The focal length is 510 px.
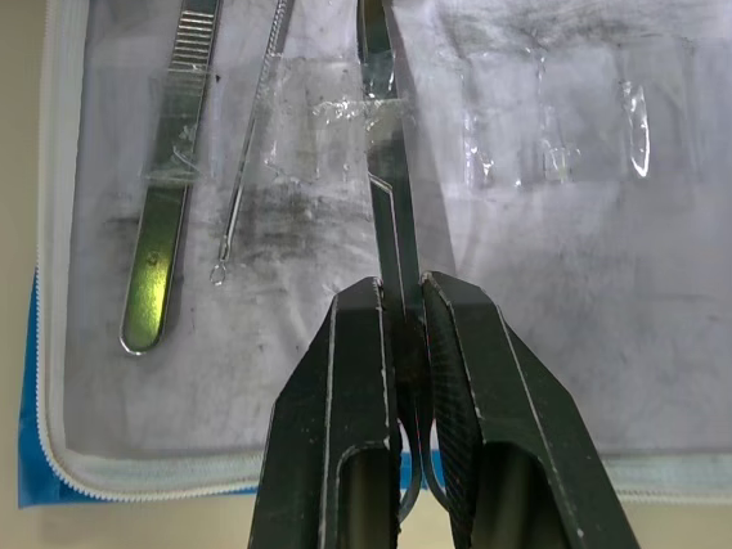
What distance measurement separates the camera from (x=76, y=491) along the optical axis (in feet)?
0.37

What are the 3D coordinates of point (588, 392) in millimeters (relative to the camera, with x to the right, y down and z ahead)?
(50, 26, 114)

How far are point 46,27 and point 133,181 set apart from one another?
1.84 inches

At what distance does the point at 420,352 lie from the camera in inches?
3.83

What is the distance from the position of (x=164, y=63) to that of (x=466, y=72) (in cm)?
7.2

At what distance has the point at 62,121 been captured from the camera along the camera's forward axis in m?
0.12

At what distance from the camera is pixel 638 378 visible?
0.12 metres

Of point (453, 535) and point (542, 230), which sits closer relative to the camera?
point (453, 535)

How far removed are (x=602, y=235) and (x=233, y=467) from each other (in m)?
0.10

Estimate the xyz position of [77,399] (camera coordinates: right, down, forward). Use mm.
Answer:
(-65, 28, 112)

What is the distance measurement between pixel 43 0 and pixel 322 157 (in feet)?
0.27

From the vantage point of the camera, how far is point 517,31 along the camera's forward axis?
0.12m

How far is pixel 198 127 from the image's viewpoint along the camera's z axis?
0.379ft

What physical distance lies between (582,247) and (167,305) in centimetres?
9.5

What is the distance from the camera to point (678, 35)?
0.12 meters

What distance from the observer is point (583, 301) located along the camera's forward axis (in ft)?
0.38

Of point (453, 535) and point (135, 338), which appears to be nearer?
point (453, 535)

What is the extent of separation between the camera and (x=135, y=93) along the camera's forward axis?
0.379 feet

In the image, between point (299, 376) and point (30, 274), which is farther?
point (30, 274)

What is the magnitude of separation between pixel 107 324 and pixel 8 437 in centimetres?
3.4

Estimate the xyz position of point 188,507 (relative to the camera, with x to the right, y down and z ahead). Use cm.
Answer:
(-4.0, 5.3, 11.3)
